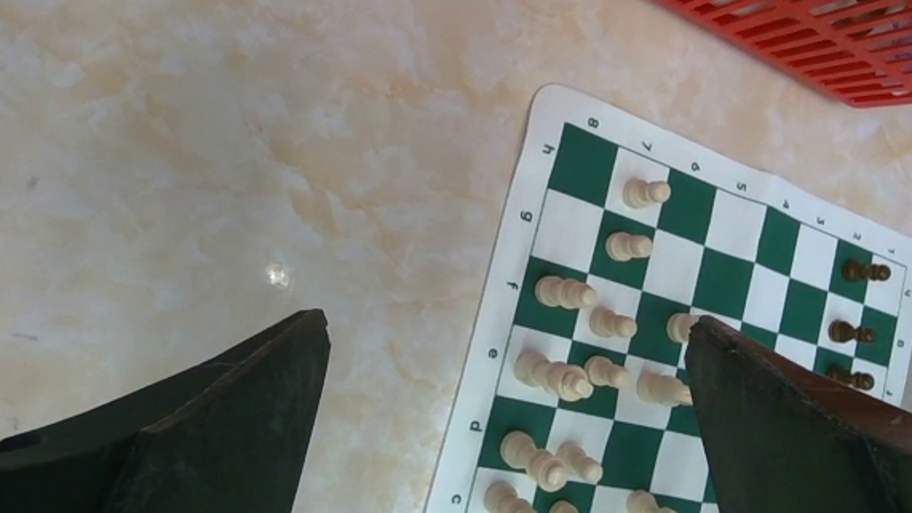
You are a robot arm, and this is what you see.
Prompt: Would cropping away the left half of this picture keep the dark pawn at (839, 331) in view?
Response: yes

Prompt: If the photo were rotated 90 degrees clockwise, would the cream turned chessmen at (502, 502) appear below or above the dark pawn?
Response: above

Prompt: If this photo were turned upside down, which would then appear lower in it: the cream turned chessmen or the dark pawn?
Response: the dark pawn

